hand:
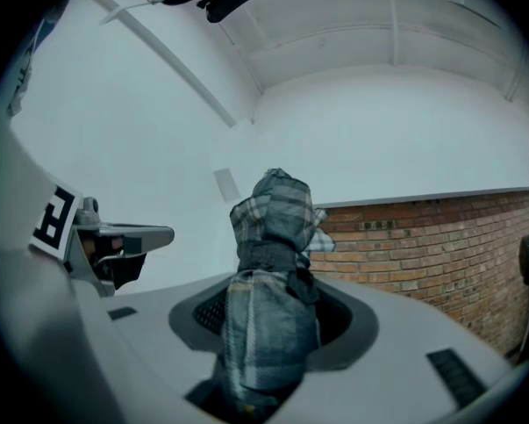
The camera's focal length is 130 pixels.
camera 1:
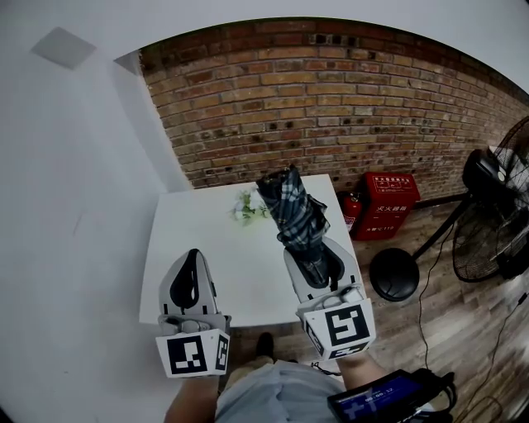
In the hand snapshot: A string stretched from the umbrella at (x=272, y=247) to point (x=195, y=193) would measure 0.790 metres.
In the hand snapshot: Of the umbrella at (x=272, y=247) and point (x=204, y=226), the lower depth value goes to the umbrella at (x=272, y=247).
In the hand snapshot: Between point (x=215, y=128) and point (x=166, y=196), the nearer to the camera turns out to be point (x=166, y=196).
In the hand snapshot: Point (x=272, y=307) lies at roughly 0.065 metres from the camera.
